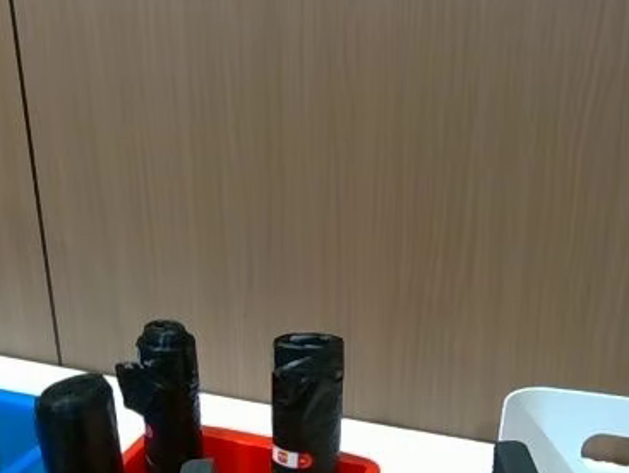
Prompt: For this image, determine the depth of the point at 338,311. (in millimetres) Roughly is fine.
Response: 619

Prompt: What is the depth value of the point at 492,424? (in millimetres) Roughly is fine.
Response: 598

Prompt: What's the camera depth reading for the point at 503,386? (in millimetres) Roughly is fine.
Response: 585

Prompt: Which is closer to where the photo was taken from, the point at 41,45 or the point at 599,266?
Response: point at 599,266

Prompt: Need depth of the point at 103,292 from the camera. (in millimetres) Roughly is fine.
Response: 701

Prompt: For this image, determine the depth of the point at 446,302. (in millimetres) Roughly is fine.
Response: 582

